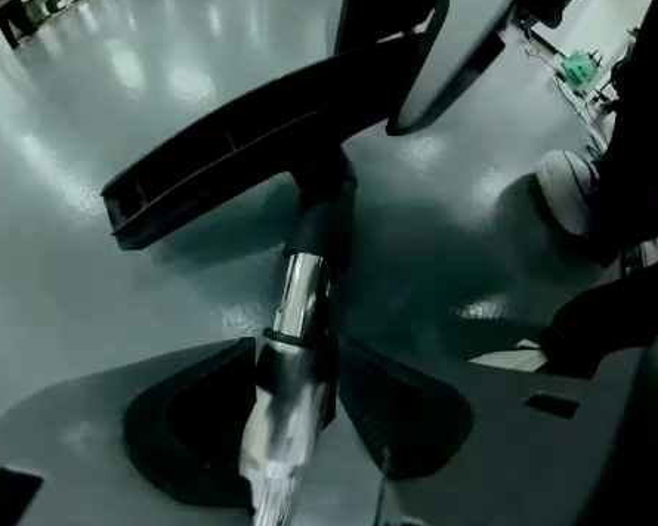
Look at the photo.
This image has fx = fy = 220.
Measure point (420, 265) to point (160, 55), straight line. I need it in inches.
around 15.9 inches
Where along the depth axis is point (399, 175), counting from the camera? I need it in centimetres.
around 18.9 centimetres
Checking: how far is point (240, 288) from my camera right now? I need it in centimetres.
around 15.0 centimetres
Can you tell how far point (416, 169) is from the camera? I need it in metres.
around 0.193 metres
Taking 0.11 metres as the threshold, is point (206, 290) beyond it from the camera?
yes
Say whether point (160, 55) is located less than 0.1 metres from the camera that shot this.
no
